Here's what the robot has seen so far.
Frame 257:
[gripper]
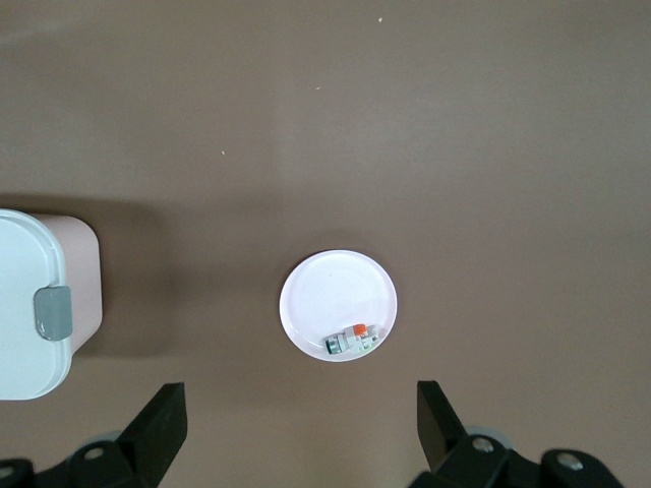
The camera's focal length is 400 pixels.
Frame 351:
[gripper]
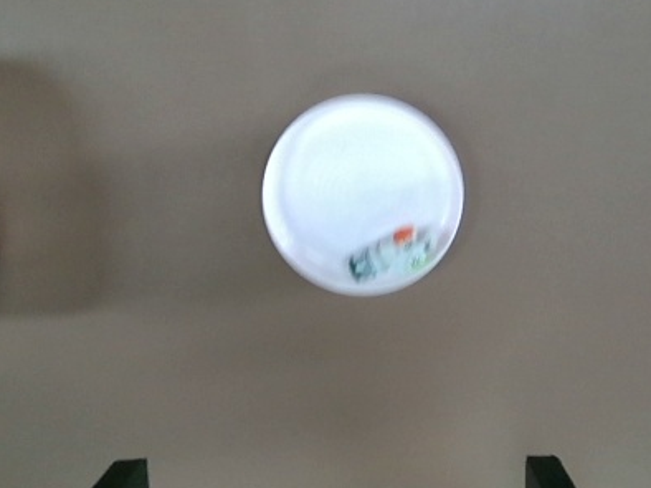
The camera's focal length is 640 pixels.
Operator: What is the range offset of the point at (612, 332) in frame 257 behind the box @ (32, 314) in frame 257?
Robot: Something like 19.6 cm.
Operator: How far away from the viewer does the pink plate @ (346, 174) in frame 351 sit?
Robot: Somewhere near 59.7 cm.
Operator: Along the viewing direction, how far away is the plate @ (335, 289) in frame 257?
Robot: Looks like 62.7 cm.
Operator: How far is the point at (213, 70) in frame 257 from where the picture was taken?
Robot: Looks like 56.4 cm.
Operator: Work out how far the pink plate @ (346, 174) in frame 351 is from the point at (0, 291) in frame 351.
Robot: approx 38.1 cm
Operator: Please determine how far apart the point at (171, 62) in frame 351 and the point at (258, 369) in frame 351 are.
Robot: Estimated: 31.6 cm.
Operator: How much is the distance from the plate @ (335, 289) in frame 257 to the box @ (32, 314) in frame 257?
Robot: Looks like 39.8 cm.
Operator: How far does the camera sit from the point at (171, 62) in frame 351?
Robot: The point at (171, 62) in frame 351 sits about 59.0 cm away.
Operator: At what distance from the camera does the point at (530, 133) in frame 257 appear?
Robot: Its depth is about 59.2 cm.
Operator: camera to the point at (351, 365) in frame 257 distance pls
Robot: Close to 65.6 cm.
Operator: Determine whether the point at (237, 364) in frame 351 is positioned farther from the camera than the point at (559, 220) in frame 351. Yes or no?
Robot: yes
